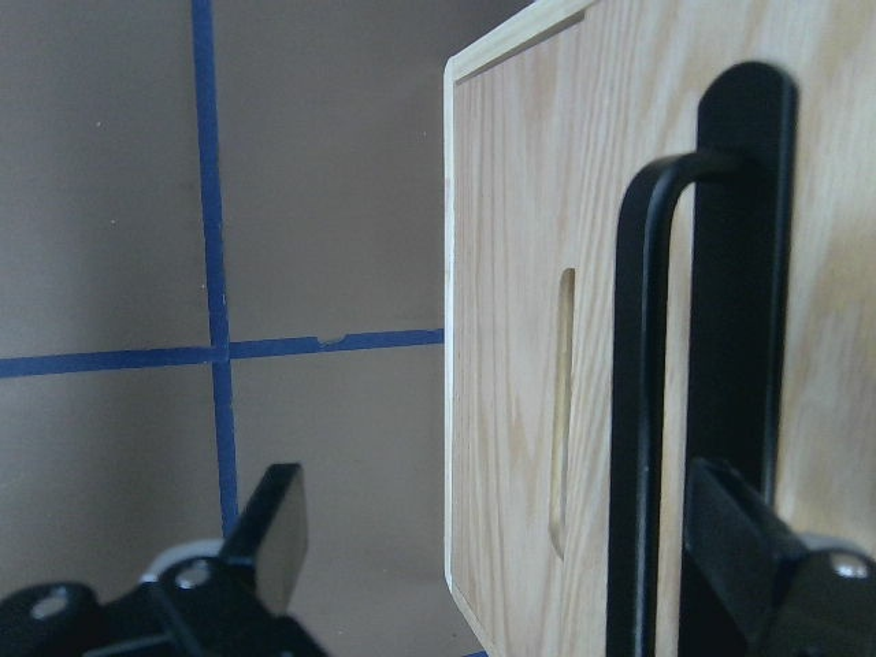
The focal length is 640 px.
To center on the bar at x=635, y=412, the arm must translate right.
